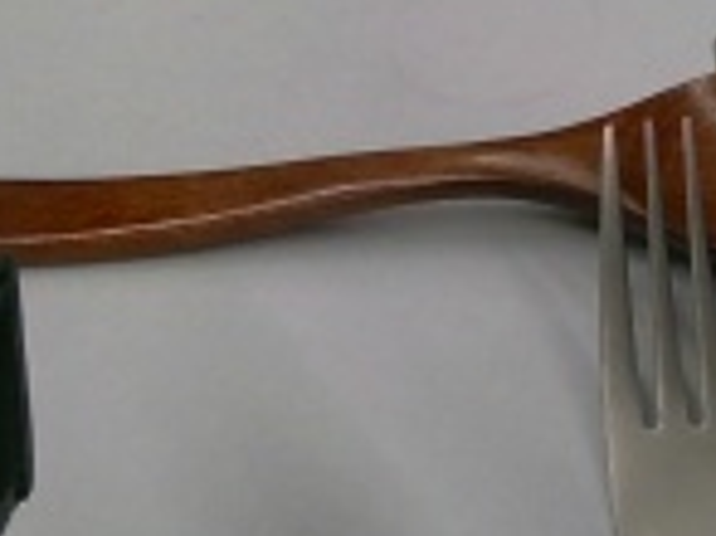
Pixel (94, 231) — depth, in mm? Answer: About 175 millimeters.
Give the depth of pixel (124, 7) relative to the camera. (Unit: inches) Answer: About 8.6 inches.
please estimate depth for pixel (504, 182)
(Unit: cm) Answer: About 15.7 centimeters.
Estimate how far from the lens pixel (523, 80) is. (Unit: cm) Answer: About 18.3 centimeters.
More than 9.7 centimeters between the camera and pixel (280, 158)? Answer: Yes.
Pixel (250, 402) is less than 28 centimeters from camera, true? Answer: Yes.
